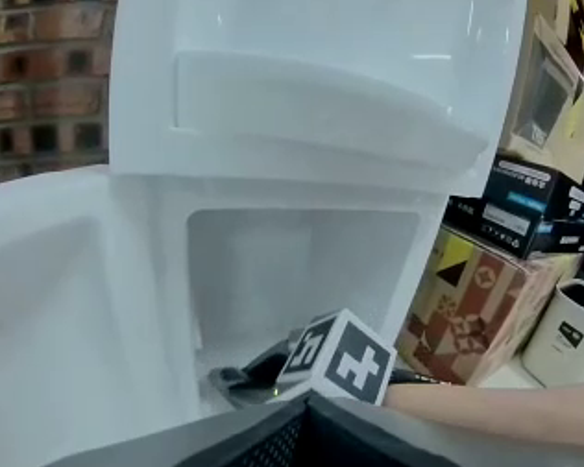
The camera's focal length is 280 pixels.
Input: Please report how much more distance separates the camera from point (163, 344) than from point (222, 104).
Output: 6.9 centimetres
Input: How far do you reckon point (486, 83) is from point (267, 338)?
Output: 43.2 centimetres
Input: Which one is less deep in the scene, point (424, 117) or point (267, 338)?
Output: point (424, 117)
